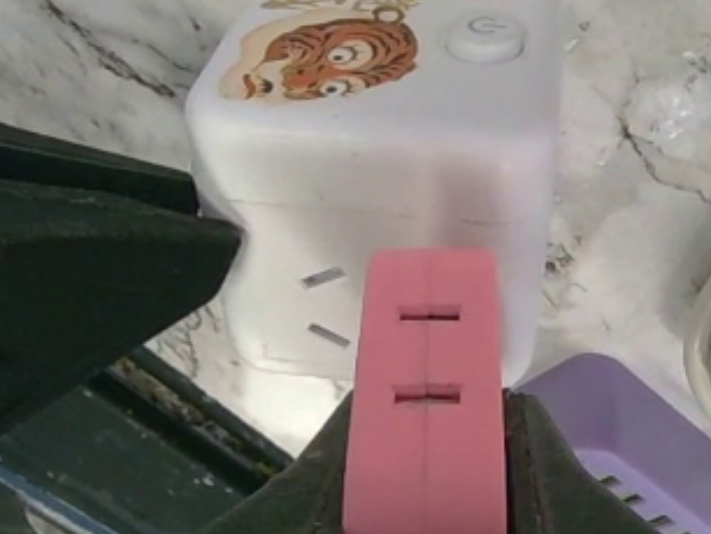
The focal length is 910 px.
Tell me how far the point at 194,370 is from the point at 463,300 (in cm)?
16.8

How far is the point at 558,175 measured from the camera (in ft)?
0.65

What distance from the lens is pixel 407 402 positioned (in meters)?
0.10

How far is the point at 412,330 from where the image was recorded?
0.357 ft

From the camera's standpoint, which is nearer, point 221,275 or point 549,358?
point 221,275

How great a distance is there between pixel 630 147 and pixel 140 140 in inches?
4.32

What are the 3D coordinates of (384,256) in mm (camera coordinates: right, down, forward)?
(4, -1, 119)

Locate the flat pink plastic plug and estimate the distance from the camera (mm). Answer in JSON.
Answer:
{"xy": [428, 493], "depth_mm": 94}

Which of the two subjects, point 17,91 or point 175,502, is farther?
point 175,502

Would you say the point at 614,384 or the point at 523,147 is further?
the point at 614,384

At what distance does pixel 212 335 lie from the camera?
25.6 centimetres

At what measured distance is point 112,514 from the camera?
1.085ft

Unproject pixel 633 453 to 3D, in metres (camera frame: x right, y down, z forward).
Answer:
(0.068, 0.046, 0.215)

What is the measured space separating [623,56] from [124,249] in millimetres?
103

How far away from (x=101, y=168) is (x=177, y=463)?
0.18 meters

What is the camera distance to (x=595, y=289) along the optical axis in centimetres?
21.7

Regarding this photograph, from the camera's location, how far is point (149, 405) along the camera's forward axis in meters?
0.30

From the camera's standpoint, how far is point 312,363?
16.6 cm
